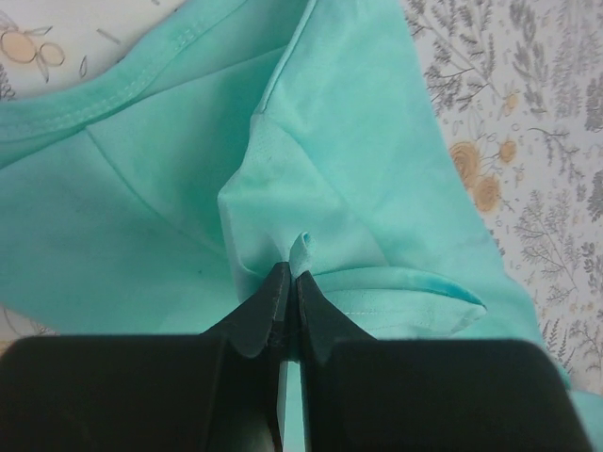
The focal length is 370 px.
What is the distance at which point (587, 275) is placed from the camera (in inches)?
16.06

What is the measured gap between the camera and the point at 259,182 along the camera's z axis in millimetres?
176

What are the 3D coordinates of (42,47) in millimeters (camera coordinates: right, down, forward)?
(-99, -72, 144)

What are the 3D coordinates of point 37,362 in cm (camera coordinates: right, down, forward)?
(-2.2, 1.1, 3.2)

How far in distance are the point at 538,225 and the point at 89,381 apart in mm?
394

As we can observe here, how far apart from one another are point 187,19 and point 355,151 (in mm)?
110

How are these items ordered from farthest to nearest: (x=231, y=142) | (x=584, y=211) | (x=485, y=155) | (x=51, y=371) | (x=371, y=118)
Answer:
1. (x=584, y=211)
2. (x=485, y=155)
3. (x=371, y=118)
4. (x=231, y=142)
5. (x=51, y=371)

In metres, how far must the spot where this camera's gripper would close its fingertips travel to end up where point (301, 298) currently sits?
0.045

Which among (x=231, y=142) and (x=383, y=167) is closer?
(x=231, y=142)

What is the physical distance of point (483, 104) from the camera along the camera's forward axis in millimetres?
270

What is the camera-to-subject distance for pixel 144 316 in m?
0.183

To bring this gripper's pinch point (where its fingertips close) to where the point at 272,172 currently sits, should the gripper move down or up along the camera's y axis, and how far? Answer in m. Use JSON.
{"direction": "up", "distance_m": 0.045}

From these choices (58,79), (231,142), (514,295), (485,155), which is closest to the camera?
(58,79)

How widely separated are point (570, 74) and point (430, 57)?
6.62 inches

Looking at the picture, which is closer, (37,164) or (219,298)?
(37,164)

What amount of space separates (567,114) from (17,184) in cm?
40.5

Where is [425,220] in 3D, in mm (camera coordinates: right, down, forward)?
(90, -6, 253)

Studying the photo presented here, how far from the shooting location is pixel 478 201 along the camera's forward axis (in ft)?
0.952

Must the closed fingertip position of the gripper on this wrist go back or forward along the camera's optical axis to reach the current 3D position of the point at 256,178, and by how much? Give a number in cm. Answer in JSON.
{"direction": "forward", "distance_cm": 2.5}

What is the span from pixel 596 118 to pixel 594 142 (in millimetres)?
23

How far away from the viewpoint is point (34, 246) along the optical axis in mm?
157

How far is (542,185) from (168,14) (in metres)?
0.329

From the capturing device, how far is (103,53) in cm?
15.4

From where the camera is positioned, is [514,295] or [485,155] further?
[514,295]

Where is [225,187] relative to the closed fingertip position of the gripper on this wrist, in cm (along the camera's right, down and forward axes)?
(-3.0, -3.7, 1.8)

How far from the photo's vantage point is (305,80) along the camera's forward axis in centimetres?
18.8

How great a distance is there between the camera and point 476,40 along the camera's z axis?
0.830ft
